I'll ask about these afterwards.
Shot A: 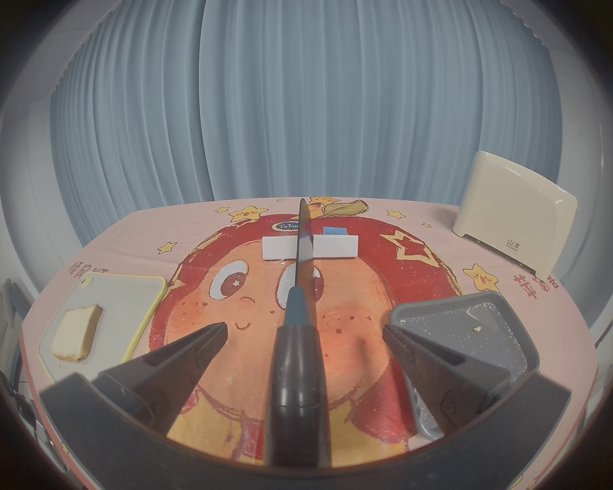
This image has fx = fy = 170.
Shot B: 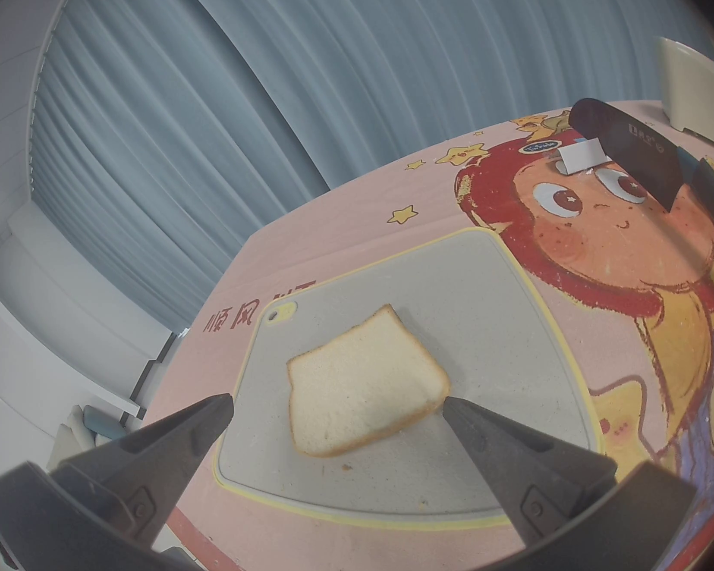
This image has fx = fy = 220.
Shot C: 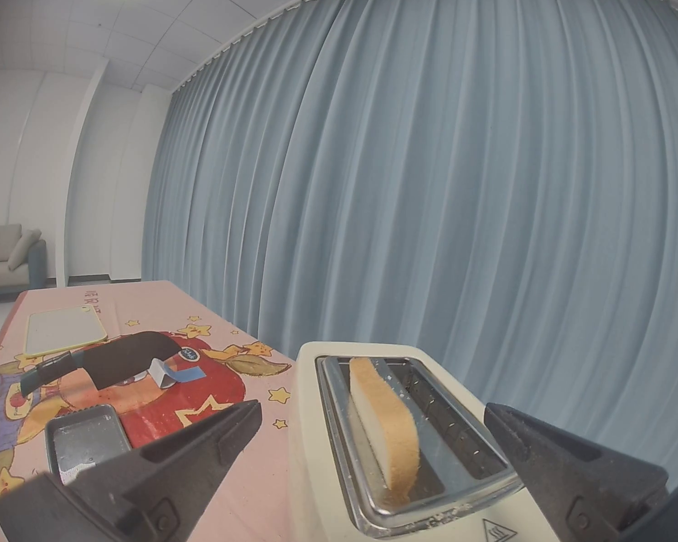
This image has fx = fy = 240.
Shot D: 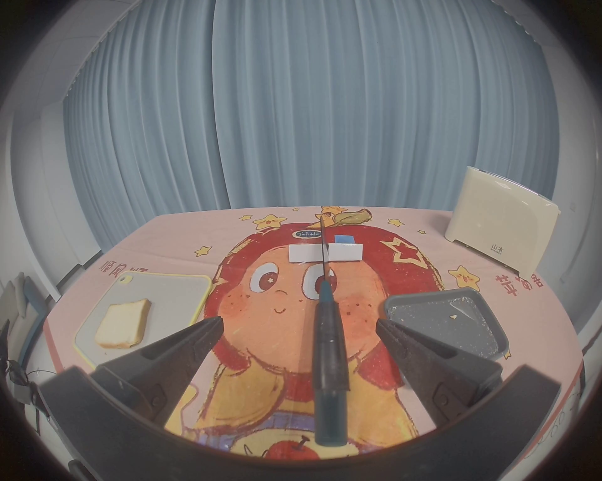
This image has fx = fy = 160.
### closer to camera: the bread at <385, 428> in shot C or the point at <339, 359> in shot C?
the bread at <385, 428> in shot C

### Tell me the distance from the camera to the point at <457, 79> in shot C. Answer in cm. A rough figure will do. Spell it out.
seventy-two centimetres

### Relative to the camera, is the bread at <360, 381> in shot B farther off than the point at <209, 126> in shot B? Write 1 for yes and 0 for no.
0

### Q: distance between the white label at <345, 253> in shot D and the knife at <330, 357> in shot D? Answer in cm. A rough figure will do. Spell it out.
seventeen centimetres

